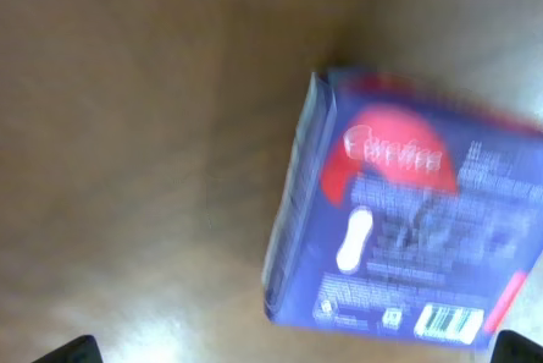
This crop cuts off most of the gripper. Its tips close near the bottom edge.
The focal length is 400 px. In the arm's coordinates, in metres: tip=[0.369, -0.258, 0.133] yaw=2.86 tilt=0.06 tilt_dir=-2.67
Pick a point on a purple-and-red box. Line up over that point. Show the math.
Purple-and-red box: at (433, 183)
Spot straight below the gripper: (289, 210)
Error right in the image ≈ 0.060 m
Error up in the image ≈ 0.014 m
Image right, in the arm's axes = (cos(yaw), sin(yaw)) = (cos(2.86), sin(2.86)) = (-0.961, 0.278)
Image up, in the arm's axes = (-sin(yaw), cos(yaw)) = (-0.278, -0.961)
Move = error right · image right + error up · image up = 0.060 · (-0.961, 0.278) + 0.014 · (-0.278, -0.961) = (-0.062, 0.003) m
New position = tip + move = (0.369, -0.258) + (-0.062, 0.003) = (0.307, -0.255) m
Distance to move = √((-0.062)² + 0.003²) = 0.062 m
Lined up before moving (within 0.02 m)? 0.062 ≥ 0.02, so no
